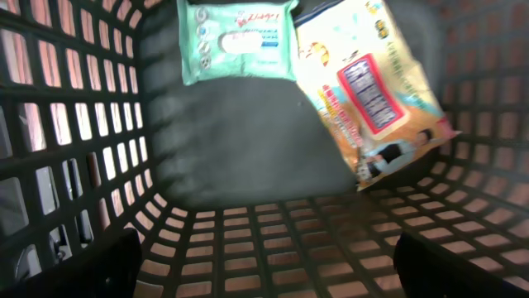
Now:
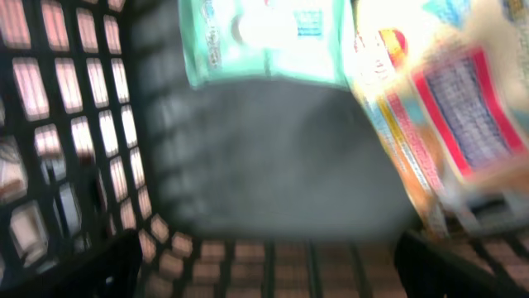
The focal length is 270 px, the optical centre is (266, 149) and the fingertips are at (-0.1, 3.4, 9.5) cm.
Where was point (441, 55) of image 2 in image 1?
[350, 59]
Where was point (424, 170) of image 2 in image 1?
[351, 134]
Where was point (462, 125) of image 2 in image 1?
[369, 102]
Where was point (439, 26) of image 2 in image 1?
[345, 41]
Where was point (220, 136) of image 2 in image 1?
[208, 124]
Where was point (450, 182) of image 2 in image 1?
[367, 139]
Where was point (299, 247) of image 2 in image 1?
[272, 204]
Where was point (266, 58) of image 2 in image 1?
[242, 63]
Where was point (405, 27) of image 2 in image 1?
[326, 41]
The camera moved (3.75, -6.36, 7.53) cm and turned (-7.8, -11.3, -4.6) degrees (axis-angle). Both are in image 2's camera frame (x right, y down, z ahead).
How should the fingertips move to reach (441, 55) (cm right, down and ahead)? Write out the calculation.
In image 1: (350, 59)
Lens distortion: small
With the camera's turn undone = (350, 59) rotated by (7.8, 11.3, 4.6) degrees = (430, 16)
Disparity in y = 16 - 55 = -39 px
Pixels from centre = 16 - 149 = -133 px
Depth = (focal length * move down - pixels from centre * move ahead) / disparity = (270 * (-6.36) - (-133) * 7.53) / (-39) = (-1717.2 - (-1001.49)) / (-39) = -715.71 / (-39) = 18.4 cm
Right of the camera: about 12.1 cm
Down from the camera: about -6.5 cm
Offset = (right, down, depth) - fingertips = (12.1, -6.5, 18.4) - (-0.1, 3.4, 9.5) = (12.2, -9.9, 8.9) cm
Would the fingertips close on that exact spot? no
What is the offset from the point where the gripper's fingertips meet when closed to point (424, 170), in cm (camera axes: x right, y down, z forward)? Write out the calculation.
In image 1: (351, 134)
Lens distortion: small
With the camera's turn undone = (351, 134) rotated by (7.8, 11.3, 4.6) degrees = (419, 103)
Disparity in y = 103 - 170 = -67 px
Pixels from centre = 103 - 149 = -46 px
Depth = (focal length * move down - pixels from centre * move ahead) / disparity = (270 * (-6.36) - (-46) * 7.53) / (-67) = (-1717.2 - (-346.38)) / (-67) = -1370.82 / (-67) = 20.5 cm
Right of the camera: about 12.2 cm
Down from the camera: about 1.6 cm
Offset = (right, down, depth) - fingertips = (12.2, 1.6, 20.5) - (-0.1, 3.4, 9.5) = (12.3, -1.8, 11.0) cm
Would the fingertips close on that exact spot? no
